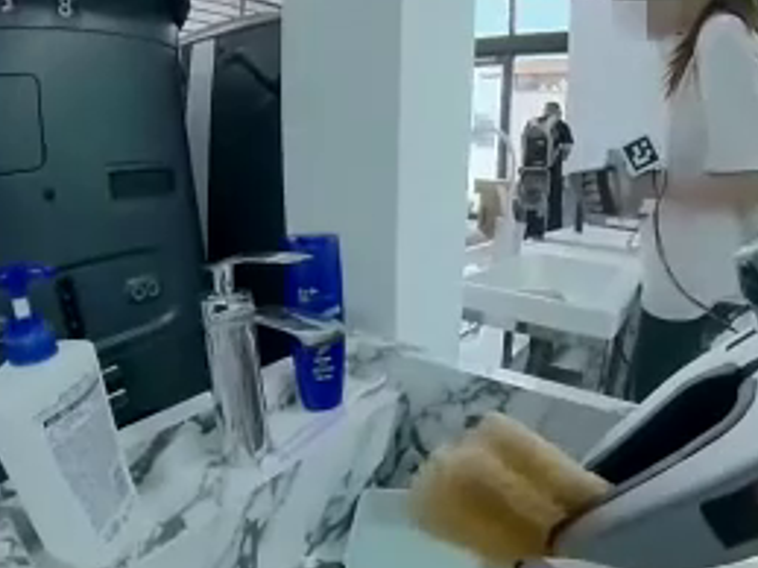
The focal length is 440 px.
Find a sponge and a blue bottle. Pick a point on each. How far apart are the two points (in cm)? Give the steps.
Sponge: at (493, 493), depth ≈ 15.9 cm
Blue bottle: at (311, 279), depth ≈ 40.3 cm
Difference across the image ≈ 17.5 cm
Depth difference = 40.3 - 15.9 = 24.4 cm
Total distance = √(difference across the image² + depth difference²) = √(17.5² + 24.4²) = 30.0 cm
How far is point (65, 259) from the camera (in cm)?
49.4
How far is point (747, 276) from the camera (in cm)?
13.3
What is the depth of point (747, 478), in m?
0.102
